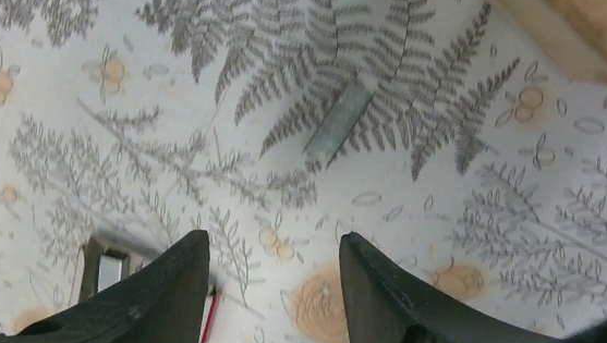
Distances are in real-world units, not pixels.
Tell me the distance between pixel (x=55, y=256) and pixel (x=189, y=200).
8.7 centimeters.
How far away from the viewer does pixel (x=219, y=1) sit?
19.8 centimeters.
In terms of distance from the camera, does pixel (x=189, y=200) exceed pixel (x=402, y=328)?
Yes.
